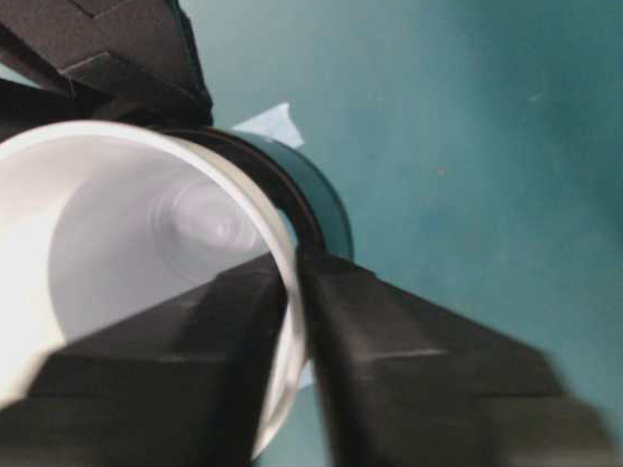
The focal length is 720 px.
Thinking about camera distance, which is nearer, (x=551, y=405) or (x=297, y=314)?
(x=551, y=405)

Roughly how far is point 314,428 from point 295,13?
160mm

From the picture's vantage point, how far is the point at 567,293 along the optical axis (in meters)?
0.268

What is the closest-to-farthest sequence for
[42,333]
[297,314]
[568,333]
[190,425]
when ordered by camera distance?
[190,425] → [297,314] → [42,333] → [568,333]

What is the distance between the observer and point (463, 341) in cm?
9.4

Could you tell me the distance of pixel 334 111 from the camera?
0.903 ft

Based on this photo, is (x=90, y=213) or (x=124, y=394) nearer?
(x=124, y=394)

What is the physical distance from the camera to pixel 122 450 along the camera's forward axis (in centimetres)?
7.8

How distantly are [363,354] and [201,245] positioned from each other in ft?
0.367

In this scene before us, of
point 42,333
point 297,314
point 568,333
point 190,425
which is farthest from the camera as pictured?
point 568,333

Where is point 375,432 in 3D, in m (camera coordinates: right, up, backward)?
(0.007, -0.023, -0.082)

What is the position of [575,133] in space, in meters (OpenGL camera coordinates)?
(0.097, 0.037, -0.265)

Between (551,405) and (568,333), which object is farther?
(568,333)

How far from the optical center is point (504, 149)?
26.8 centimetres

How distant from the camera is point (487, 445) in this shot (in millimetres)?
78

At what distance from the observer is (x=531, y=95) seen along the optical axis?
10.48 inches

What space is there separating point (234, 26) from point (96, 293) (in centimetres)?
14.0

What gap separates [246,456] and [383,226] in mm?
165

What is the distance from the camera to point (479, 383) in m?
0.083

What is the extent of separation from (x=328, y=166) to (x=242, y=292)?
6.47 inches

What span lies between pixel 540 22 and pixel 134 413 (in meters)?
0.233

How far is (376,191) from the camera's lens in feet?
0.902

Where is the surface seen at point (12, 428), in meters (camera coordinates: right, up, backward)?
(-0.033, -0.021, -0.078)
